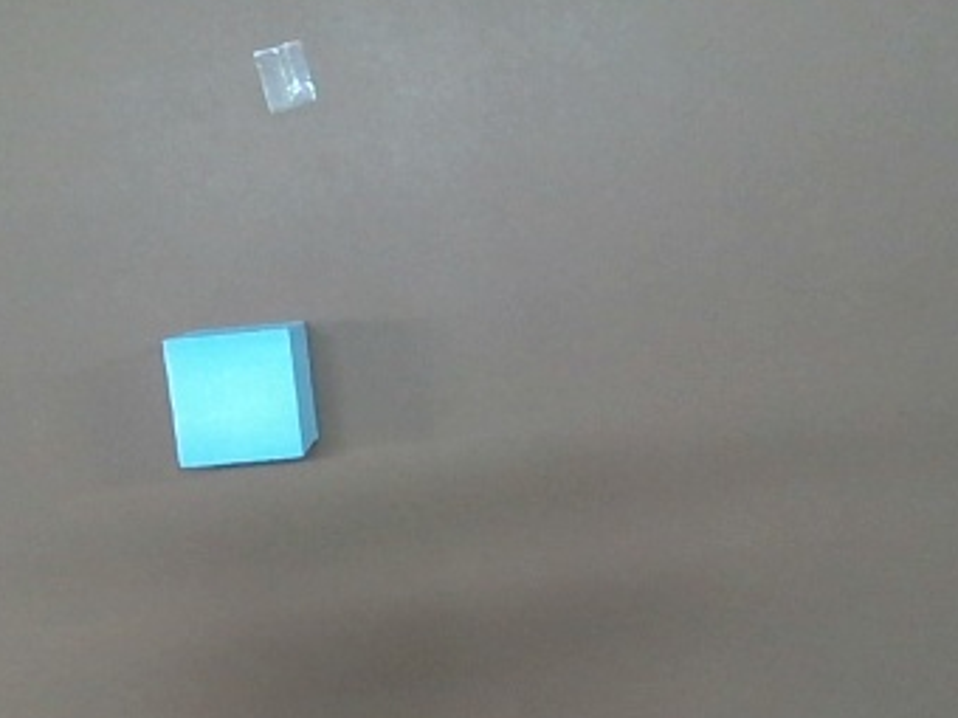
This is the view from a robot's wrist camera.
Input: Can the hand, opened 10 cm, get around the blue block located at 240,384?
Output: Yes.
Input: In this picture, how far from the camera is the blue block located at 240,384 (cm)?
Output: I'd estimate 51.5 cm.
